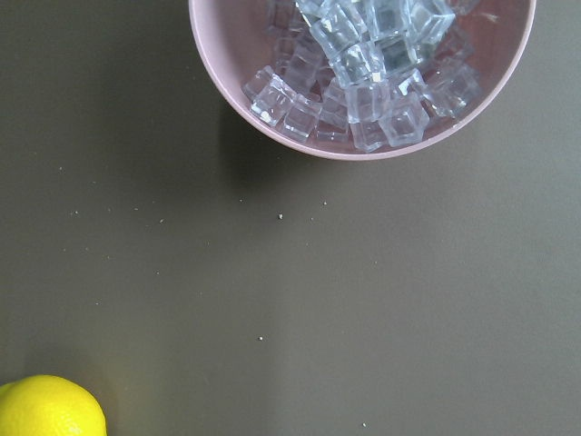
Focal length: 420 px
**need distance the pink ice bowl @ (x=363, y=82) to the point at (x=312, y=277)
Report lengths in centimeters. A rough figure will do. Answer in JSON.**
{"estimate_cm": 16}

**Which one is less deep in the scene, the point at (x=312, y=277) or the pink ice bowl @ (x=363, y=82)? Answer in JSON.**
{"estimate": "pink ice bowl @ (x=363, y=82)"}

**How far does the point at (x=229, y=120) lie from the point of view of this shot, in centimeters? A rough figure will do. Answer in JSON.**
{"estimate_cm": 35}

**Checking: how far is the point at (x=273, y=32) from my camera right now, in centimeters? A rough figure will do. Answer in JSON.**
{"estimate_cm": 32}

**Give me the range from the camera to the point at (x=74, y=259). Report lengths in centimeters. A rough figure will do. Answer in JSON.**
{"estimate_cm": 35}

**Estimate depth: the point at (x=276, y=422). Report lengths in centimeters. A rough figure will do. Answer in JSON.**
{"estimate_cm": 34}

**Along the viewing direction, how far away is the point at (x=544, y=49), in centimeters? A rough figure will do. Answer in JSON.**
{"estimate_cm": 33}

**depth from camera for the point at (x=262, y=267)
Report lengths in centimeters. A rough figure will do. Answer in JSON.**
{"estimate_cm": 34}

